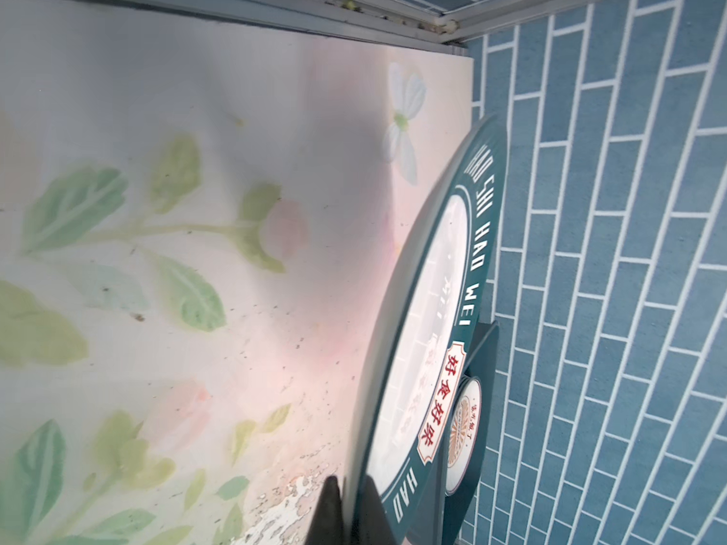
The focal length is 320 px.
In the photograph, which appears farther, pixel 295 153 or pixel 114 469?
pixel 295 153

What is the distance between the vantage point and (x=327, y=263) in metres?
0.280

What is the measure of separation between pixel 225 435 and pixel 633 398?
25.66 inches

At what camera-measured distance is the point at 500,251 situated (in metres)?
0.592

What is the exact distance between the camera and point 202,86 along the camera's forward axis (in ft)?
0.580

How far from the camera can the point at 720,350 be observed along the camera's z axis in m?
0.472

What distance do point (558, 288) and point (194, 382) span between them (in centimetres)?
57.0

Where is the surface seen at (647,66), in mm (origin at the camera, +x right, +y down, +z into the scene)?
(337, -227, 430)

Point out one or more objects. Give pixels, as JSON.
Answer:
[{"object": "white plate", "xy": [422, 312]}]

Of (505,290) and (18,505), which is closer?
(18,505)

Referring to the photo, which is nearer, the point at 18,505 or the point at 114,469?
the point at 18,505

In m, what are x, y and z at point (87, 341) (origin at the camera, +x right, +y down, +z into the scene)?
(-0.129, 0.030, 0.141)

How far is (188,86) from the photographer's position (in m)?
0.171

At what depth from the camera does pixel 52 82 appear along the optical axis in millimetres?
127

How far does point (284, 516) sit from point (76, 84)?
31.3cm

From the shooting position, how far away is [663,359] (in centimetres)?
51.1

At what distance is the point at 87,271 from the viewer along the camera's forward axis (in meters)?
0.140

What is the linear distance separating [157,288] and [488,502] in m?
0.974
